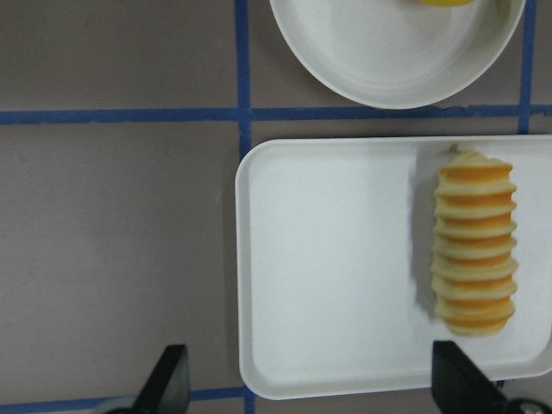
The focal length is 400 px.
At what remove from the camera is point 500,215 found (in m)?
0.309

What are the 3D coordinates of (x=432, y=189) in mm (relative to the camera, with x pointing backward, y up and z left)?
(-342, 15, -132)

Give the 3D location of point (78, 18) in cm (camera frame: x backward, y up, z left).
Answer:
(-29.2, 13.8, 14.6)

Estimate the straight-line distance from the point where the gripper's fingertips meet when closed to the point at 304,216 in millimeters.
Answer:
181

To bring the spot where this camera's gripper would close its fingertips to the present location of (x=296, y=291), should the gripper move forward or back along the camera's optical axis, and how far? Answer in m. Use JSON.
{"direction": "forward", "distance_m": 0.185}

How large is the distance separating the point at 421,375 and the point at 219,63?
324 millimetres

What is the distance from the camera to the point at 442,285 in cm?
33.3

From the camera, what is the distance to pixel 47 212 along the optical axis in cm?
31.4

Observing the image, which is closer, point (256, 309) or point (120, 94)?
point (120, 94)

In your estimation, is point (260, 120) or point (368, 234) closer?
point (260, 120)

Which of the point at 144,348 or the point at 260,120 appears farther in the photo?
the point at 144,348

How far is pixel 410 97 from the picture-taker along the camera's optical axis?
310 millimetres

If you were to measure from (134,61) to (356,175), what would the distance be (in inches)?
7.67

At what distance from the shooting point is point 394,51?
0.317 meters

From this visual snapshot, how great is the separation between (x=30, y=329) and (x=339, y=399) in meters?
0.274

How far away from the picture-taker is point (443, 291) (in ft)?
1.083

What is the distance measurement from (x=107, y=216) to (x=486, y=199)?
0.968 ft

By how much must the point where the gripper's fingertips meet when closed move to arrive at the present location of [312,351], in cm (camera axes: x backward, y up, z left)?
(-19.6, -7.1, -1.9)

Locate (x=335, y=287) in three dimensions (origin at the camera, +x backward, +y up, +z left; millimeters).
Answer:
(-348, -70, -50)

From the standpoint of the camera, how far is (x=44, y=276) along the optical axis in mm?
322

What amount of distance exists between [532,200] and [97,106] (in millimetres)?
372

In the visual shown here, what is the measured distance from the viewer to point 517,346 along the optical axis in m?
0.377

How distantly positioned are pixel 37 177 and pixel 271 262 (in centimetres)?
19.5

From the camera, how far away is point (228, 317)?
1.133 ft

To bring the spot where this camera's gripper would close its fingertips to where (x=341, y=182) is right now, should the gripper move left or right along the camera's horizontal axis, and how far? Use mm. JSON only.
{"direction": "right", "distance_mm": 41}
